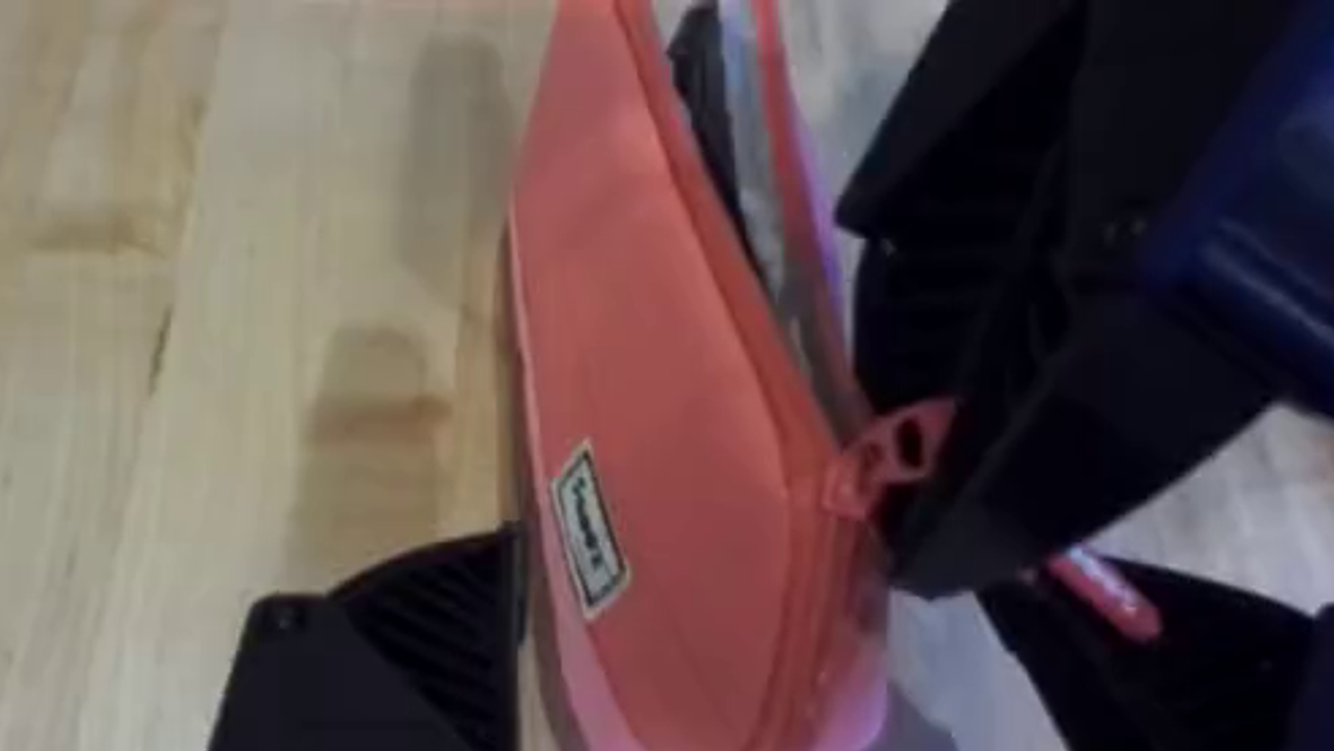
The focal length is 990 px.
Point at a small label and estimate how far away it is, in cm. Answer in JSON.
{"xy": [578, 502], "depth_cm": 24.4}
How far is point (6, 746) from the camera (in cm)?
25.2
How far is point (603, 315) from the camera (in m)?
0.24
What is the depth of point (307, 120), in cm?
34.8
